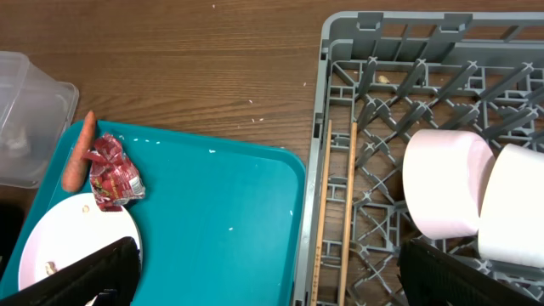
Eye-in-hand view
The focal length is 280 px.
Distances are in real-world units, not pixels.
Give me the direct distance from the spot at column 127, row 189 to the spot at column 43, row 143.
About 0.174 meters
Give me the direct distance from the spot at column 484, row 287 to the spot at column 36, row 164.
About 0.556 meters
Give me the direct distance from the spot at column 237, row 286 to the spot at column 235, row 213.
About 0.094 meters
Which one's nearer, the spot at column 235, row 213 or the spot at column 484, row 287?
The spot at column 484, row 287
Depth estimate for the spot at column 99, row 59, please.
About 0.507 meters
